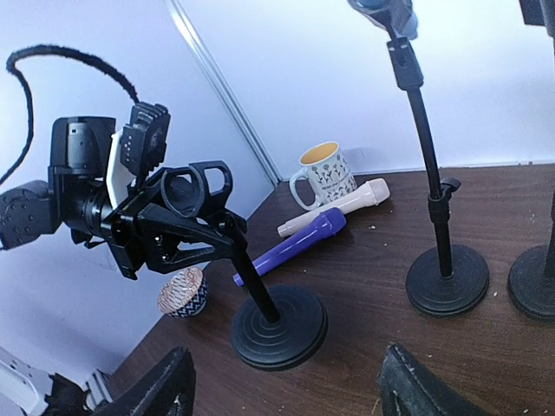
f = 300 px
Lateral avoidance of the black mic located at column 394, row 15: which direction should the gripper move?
left

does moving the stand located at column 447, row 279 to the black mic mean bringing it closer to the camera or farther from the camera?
closer

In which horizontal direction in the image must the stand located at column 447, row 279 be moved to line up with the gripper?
left

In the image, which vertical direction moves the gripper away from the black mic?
down

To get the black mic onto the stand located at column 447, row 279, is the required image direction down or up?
down

